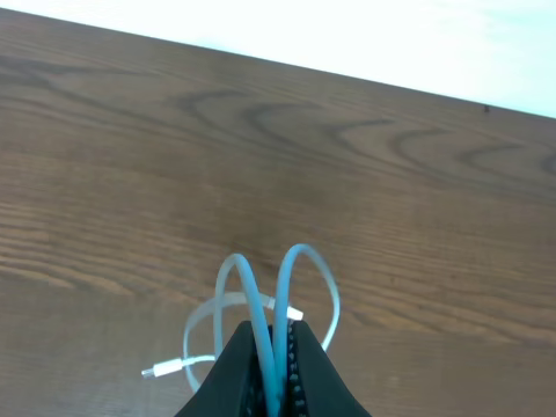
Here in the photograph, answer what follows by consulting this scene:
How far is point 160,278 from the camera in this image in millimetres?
406

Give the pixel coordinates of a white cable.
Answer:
[285,278]

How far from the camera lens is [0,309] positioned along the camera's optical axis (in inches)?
14.52

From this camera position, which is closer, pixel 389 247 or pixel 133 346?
pixel 133 346

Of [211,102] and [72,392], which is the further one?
[211,102]

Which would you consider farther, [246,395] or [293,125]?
[293,125]

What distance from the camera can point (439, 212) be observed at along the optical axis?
0.496 metres

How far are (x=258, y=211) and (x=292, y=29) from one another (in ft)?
0.804

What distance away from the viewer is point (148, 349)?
1.242ft

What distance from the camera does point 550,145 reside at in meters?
0.573

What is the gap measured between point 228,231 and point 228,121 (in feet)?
0.497

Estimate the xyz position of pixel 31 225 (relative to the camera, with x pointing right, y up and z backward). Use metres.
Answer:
(-0.268, -0.018, -0.404)

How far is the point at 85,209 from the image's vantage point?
0.420 meters

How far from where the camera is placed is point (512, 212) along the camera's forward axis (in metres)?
0.516

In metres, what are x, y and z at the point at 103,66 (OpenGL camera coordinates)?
(-0.231, 0.188, -0.493)

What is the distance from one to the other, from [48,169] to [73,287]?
0.473 ft

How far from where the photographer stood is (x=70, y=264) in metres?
0.396

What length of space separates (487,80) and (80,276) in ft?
1.925
